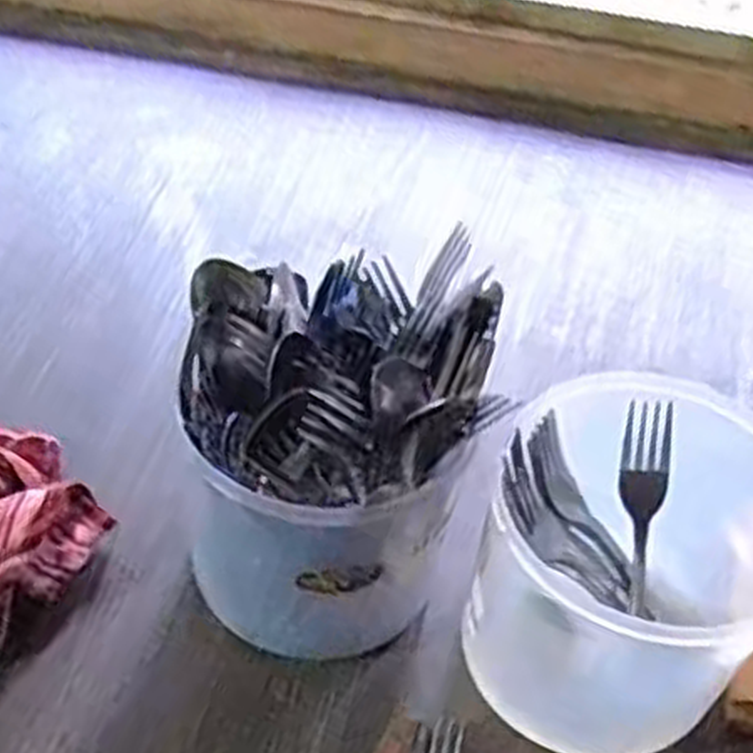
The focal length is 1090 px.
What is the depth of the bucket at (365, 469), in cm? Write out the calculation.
Opposite edges: (363, 249), (360, 656)
Real size ≈ 19.8 cm
Size in pixels = √((363 − 360)² + (656 − 249)²) = 407 px
Depth = focal length × real size / size in pixels = 1090 × 19.8 / 407 = 53.0 cm
